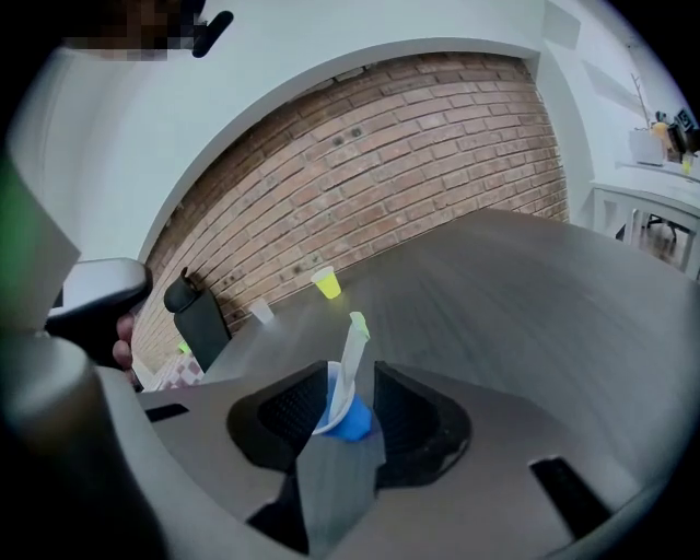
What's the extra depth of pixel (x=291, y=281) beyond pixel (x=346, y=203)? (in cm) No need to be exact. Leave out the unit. 14
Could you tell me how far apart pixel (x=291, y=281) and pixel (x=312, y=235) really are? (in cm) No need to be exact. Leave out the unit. 22
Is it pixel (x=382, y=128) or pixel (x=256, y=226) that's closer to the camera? pixel (x=382, y=128)
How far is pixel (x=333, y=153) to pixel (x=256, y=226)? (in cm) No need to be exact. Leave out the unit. 40
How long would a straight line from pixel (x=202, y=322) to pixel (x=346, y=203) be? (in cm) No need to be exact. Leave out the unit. 82
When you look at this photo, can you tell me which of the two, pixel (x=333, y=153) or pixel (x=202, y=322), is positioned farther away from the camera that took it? pixel (x=202, y=322)
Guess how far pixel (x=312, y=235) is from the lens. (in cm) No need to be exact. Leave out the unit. 60
